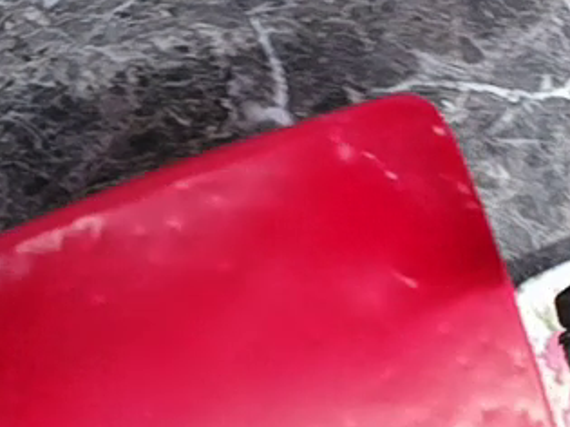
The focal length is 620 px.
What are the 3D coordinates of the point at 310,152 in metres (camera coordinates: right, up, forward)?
(0.008, 0.019, 0.197)

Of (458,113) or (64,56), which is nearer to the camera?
(64,56)

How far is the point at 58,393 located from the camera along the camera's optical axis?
15.5cm

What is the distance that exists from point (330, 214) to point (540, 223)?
0.176 meters

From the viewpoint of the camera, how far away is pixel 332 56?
28.4cm

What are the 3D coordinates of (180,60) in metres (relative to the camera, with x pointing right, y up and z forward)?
(-0.043, 0.065, 0.254)

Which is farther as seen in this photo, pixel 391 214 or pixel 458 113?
pixel 458 113

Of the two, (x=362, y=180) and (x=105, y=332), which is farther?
(x=362, y=180)

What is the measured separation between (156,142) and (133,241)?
83mm

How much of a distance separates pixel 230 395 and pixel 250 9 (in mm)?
174

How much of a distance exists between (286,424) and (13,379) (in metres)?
0.081

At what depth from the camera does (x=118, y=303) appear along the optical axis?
0.166 meters

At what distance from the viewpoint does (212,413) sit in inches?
6.72

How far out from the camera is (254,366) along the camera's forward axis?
178mm

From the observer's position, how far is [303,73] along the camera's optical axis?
27.6 cm

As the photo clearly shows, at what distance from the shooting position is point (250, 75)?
0.266m

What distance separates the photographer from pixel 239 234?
0.601 feet

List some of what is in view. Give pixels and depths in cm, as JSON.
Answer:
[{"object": "red lid", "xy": [254, 375], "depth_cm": 17.8}]
